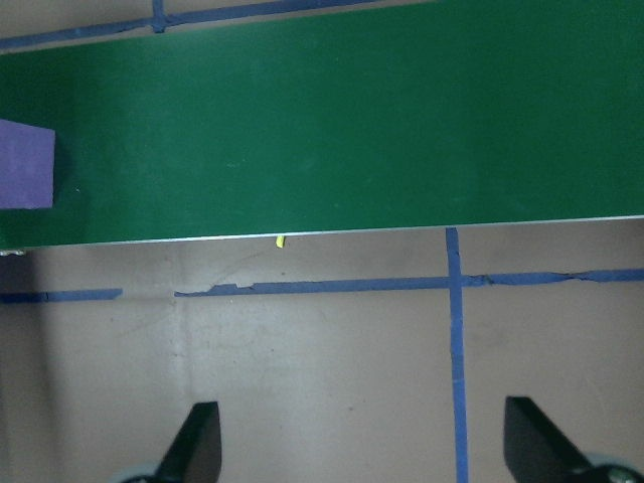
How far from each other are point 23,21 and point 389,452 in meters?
0.518

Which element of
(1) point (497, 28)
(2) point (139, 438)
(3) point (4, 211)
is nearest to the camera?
(1) point (497, 28)

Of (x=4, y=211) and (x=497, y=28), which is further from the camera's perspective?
(x=4, y=211)

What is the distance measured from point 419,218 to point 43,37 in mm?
383

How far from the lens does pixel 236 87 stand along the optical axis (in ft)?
1.093

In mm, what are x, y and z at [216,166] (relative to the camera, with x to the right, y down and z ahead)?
(-80, -54, 340)

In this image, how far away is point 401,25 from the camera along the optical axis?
314 millimetres

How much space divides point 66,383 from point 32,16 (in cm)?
34.9

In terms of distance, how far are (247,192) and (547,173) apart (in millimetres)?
209

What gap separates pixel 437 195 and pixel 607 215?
111 mm

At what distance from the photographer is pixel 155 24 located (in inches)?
16.18

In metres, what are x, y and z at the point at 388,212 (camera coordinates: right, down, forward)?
(0.044, -0.020, 0.327)

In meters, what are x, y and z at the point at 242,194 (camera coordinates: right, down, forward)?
(-0.061, -0.034, 0.340)

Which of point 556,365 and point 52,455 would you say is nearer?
point 556,365

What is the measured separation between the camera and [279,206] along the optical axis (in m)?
0.337

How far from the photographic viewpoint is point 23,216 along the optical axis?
36.2 cm

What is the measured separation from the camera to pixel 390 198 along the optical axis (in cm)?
32.6

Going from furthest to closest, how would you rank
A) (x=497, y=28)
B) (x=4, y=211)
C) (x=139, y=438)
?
1. (x=139, y=438)
2. (x=4, y=211)
3. (x=497, y=28)

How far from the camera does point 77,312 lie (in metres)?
0.447

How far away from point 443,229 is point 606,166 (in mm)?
128

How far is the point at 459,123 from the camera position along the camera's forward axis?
1.035 feet

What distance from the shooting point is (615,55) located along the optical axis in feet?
0.983

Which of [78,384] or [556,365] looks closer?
[556,365]
